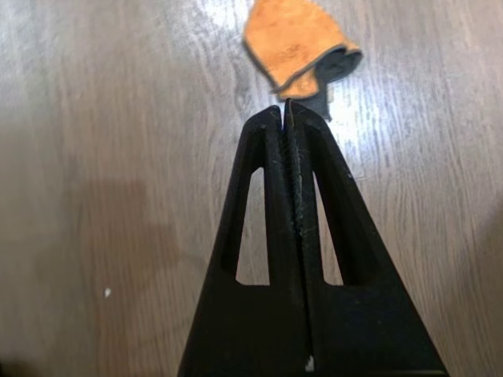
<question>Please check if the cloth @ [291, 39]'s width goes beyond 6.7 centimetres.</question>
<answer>yes</answer>
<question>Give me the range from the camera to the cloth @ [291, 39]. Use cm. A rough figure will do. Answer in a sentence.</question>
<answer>The estimated depth of the cloth @ [291, 39] from the camera is 64 centimetres.</answer>
